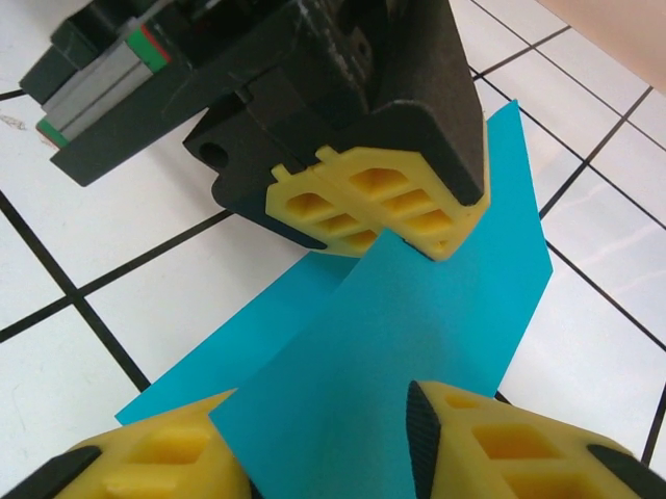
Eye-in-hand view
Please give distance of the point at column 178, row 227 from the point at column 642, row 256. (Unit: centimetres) about 26.8 cm
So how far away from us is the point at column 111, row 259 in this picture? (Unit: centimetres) about 15.3 cm
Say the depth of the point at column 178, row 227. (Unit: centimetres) about 16.8 cm
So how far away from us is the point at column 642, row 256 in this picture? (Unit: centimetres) about 25.1 cm
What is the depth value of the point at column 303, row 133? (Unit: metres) about 0.071 m
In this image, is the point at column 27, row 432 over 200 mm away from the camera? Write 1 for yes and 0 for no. 0
